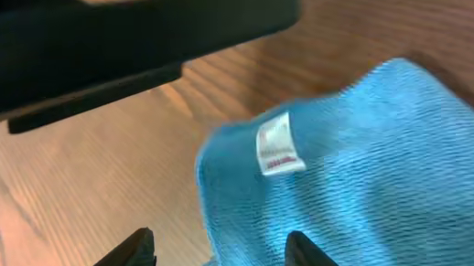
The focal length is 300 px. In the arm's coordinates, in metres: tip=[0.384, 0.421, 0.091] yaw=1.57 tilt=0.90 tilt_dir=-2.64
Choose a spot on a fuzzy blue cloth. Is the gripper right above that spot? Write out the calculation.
Fuzzy blue cloth: at (399, 198)
Going straight down, the gripper lands at: (280, 250)
Offset right in the picture: about 0.052 m
Offset up in the picture: about 0.025 m
Picture right, in the arm's axes = (cos(yaw), sin(yaw)) = (cos(1.57), sin(1.57)) = (0.001, 1.000)
Picture up, in the arm's axes = (-sin(yaw), cos(yaw)) = (-1.000, 0.001)
Move = offset right * picture right + offset up * picture up = 0.052 * (0.001, 1.000) + 0.025 * (-1.000, 0.001) = (-0.025, 0.052) m
Goal = tip + move = (0.384, 0.421) + (-0.025, 0.052) = (0.359, 0.473) m
Length of the move = sqrt((-0.025)^2 + 0.052^2) = 0.058 m
Lined up (within 0.02 m)? 0.058 >= 0.02, so no
